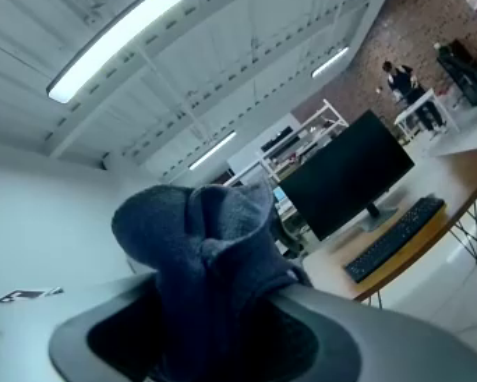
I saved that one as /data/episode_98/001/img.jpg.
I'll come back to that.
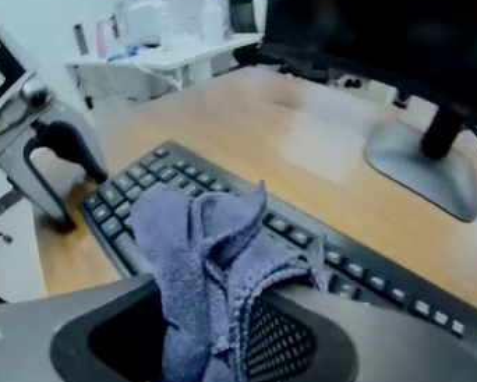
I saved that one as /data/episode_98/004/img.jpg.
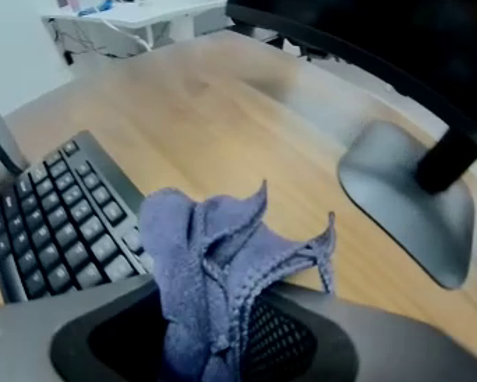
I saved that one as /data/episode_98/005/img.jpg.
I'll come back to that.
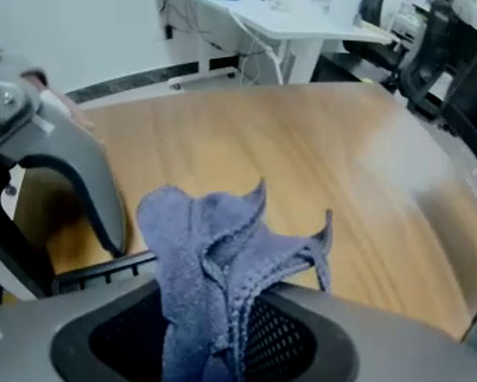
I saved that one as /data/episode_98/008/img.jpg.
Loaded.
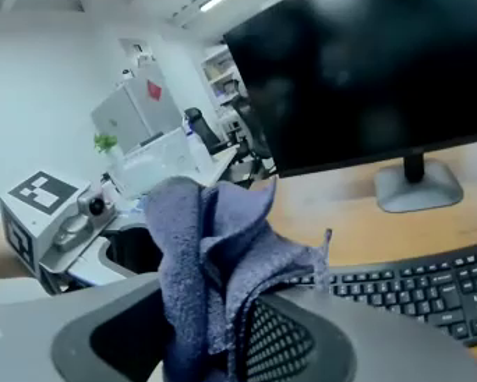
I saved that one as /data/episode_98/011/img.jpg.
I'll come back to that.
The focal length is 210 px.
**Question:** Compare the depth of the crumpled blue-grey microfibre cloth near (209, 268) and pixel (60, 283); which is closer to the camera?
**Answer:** crumpled blue-grey microfibre cloth near (209, 268)

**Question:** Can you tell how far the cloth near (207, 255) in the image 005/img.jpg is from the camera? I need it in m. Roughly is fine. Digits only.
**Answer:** 0.1

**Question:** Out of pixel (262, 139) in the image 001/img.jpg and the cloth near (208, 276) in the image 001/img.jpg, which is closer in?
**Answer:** cloth near (208, 276) in the image 001/img.jpg

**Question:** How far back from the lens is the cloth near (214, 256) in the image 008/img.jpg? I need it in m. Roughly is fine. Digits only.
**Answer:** 0.1

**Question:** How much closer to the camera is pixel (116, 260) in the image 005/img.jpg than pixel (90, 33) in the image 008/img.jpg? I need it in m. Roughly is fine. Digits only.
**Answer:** 0.8

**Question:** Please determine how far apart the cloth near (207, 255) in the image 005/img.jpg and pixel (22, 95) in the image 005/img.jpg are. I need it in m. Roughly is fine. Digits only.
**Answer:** 1.7

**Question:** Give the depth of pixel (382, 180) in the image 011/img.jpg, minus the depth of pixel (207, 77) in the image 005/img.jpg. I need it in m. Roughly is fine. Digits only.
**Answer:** 0.2

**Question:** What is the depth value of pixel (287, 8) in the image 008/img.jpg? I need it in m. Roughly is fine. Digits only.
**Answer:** 0.5

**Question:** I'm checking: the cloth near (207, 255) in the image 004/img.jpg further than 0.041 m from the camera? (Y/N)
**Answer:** Y.

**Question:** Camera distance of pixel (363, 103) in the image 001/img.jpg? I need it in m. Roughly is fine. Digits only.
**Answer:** 4.6

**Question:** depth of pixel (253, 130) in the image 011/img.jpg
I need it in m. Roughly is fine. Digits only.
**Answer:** 1.8

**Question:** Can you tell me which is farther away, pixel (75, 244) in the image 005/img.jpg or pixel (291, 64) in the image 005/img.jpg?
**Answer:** pixel (291, 64) in the image 005/img.jpg

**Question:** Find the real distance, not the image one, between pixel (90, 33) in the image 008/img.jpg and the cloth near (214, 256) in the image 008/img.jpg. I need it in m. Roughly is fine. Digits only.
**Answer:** 1.6

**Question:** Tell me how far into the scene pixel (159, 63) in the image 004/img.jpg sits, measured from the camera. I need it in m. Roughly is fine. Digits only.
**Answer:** 0.6

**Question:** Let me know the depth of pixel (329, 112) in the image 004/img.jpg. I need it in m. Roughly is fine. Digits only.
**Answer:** 0.4

